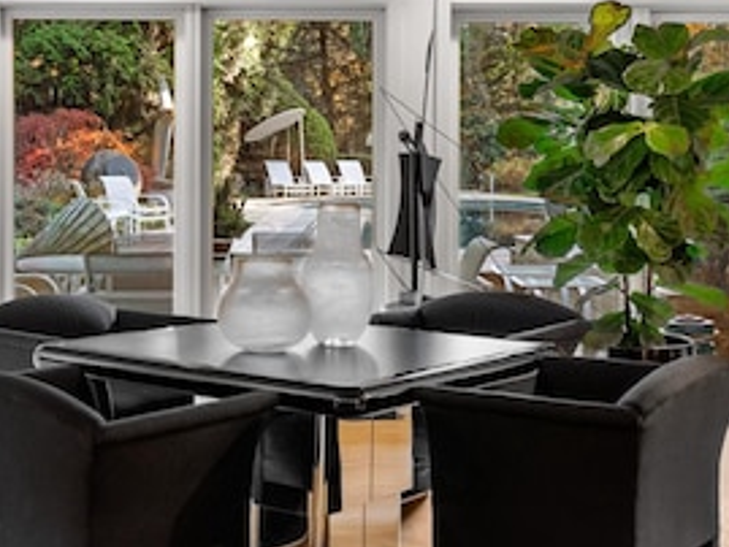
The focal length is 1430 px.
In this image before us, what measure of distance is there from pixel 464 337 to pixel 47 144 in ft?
9.84

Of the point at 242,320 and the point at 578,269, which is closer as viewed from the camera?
the point at 242,320

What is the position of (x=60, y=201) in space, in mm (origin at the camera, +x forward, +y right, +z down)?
(6685, -1433, -338)

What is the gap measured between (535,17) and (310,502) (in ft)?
11.6

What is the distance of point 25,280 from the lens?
6.68m

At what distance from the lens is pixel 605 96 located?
5027 millimetres

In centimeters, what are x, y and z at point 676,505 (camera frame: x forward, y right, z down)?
(348, 74, 55)

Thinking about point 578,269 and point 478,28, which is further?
point 478,28

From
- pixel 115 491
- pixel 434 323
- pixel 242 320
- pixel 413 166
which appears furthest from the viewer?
pixel 413 166

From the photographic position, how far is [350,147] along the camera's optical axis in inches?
265

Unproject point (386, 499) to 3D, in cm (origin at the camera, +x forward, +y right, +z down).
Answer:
(402, 6, 62)

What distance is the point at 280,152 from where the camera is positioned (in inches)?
264

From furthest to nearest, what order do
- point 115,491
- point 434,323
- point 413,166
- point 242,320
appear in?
1. point 413,166
2. point 434,323
3. point 242,320
4. point 115,491

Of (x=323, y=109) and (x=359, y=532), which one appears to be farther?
(x=323, y=109)

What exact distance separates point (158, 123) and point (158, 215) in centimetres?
44

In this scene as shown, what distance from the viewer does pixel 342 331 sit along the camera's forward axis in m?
4.03

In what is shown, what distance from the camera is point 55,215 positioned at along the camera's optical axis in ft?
22.0

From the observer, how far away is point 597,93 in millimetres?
5014

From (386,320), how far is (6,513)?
2.07m

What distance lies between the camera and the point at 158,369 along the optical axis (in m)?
3.69

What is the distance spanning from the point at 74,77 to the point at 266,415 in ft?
12.2

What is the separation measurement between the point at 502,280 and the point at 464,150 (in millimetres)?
638

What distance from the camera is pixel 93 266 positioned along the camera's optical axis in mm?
6737
